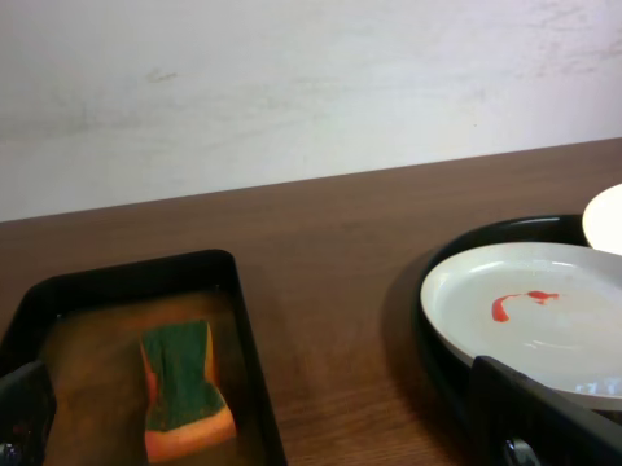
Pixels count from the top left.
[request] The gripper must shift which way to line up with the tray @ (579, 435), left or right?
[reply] Right.
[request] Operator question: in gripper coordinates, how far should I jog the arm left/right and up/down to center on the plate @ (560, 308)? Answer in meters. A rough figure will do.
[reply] Right by 0.23 meters; down by 0.12 meters.
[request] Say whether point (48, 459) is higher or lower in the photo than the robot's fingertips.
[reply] Lower.
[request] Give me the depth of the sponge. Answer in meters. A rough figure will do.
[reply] 0.26 meters.
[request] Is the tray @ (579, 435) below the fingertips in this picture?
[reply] Yes.
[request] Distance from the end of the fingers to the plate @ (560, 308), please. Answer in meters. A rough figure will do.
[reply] 0.33 meters.
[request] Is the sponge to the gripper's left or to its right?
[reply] Left.
